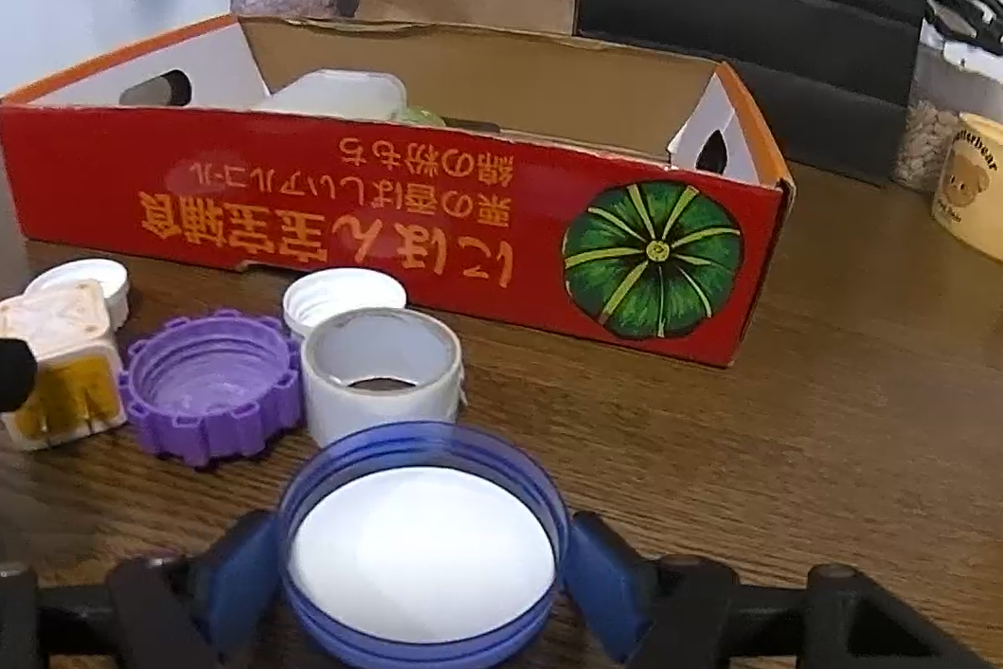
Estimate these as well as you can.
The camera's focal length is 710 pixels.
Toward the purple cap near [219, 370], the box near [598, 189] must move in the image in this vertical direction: down.
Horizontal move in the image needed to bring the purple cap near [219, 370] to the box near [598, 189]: right.
